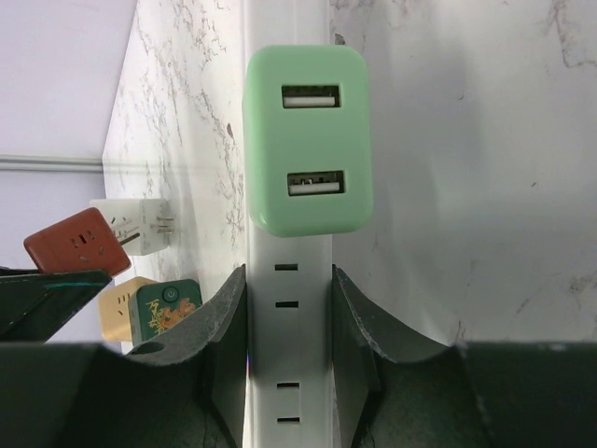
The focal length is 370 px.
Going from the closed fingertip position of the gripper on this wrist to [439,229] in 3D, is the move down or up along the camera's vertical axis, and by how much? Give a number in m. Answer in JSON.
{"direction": "up", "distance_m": 0.019}

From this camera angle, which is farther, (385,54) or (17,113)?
(17,113)

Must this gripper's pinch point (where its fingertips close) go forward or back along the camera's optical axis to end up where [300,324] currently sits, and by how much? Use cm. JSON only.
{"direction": "back", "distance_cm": 2.5}

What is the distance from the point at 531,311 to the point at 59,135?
913 mm

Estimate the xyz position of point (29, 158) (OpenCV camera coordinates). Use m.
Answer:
(-0.618, -0.154, 0.833)

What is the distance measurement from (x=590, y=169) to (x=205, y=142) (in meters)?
0.280

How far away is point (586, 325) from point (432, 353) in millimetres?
62

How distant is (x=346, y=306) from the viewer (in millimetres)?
102

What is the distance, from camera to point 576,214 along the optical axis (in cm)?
9.8

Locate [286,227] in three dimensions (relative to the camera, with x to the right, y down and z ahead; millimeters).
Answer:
(-3, 1, 97)

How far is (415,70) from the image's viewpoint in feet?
0.454

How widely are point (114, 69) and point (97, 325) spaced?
1.827ft

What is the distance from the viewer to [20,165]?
82.3 cm

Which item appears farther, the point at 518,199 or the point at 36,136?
the point at 36,136

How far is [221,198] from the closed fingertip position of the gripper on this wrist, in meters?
0.164

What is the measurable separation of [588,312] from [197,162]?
0.308 m

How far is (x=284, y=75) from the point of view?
9.6cm

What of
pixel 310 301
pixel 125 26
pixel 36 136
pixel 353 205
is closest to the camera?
pixel 353 205

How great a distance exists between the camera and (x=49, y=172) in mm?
867

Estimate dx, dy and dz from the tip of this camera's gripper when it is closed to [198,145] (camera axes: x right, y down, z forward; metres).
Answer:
(-0.089, -0.094, 0.186)

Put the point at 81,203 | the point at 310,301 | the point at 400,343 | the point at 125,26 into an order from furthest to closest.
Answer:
the point at 81,203 > the point at 125,26 > the point at 310,301 > the point at 400,343

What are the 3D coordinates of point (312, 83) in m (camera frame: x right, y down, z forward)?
(0.004, -0.038, 0.097)

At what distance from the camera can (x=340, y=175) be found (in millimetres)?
99

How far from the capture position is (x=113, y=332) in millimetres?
396

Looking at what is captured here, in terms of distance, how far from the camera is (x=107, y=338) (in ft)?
1.303

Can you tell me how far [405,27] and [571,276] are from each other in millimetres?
106
